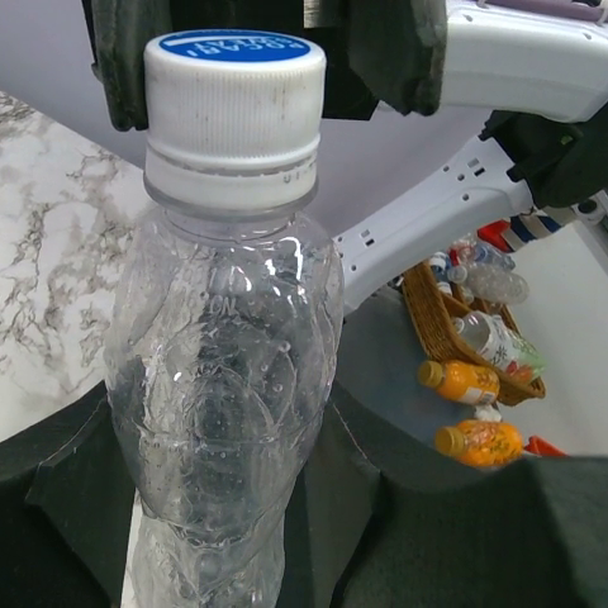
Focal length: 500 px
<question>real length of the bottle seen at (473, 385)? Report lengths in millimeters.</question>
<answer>133 millimeters</answer>
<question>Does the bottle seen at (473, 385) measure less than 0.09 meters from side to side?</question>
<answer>Yes</answer>
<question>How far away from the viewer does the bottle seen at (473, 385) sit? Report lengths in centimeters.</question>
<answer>76.9 centimeters</answer>
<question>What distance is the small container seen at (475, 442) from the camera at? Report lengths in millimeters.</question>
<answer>697 millimeters</answer>
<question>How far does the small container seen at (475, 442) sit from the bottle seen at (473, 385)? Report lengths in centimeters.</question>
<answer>10.4 centimeters</answer>
